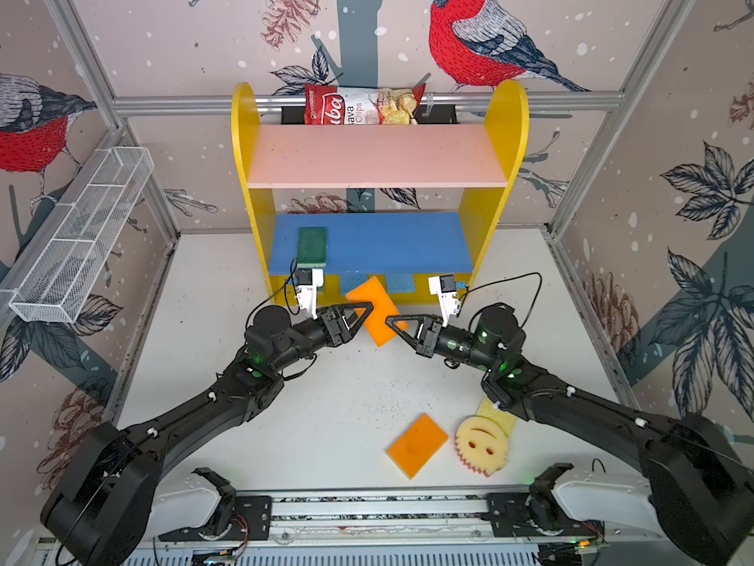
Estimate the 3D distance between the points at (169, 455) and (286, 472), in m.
0.412
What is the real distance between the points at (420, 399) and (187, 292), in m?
0.669
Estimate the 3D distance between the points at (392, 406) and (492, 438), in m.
0.211
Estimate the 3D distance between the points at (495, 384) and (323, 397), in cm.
40.5
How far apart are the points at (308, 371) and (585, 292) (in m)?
0.873
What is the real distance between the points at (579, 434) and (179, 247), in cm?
109.1
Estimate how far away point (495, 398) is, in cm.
63.6
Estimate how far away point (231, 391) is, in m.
0.581
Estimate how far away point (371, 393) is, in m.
0.909
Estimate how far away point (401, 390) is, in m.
0.913
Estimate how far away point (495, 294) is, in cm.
108.2
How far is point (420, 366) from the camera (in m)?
0.947
